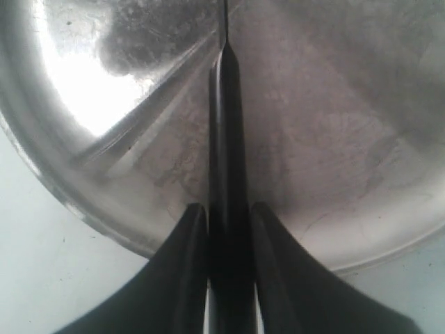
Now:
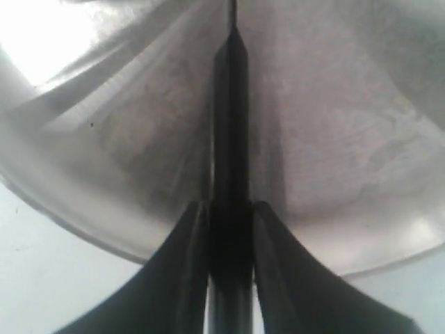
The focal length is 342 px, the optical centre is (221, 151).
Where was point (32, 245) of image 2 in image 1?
[74, 274]
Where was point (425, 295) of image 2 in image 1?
[429, 296]
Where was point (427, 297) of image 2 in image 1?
[431, 298]
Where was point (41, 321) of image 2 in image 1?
out of view
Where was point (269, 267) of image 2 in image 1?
on the gripper
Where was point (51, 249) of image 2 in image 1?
[90, 277]
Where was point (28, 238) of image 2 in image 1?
[71, 268]
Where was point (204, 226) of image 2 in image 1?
on the gripper
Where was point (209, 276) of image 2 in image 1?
on the gripper
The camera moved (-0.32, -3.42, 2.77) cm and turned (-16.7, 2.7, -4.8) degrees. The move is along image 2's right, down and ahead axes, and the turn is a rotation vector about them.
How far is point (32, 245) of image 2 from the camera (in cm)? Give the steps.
Same point in image 1: (74, 274)
Lens distortion: small
Without the rotation = (74, 274) rotated by (16.7, -2.7, 4.8) degrees = (58, 158)
Shift in y = 158 − 245 = -87 px
Pixels from centre = 158 − 151 = 7 px
Depth = (focal length × move down − pixels from centre × move ahead) / shift = (342 × (-3.42) − 7 × 2.77) / (-87) = (-1169.64 − 19.39) / (-87) = -1189.03 / (-87) = 13.7 cm
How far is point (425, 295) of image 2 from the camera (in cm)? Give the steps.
Same point in image 1: (429, 296)
Lens distortion: small
Without the rotation = (429, 296) rotated by (16.7, -2.7, 4.8) degrees = (385, 201)
Shift in y = 201 − 295 = -94 px
Pixels from centre = 201 − 151 = 50 px
Depth = (focal length × move down − pixels from centre × move ahead) / shift = (342 × (-3.42) − 50 × 2.77) / (-94) = (-1169.64 − 138.5) / (-94) = -1308.14 / (-94) = 13.9 cm
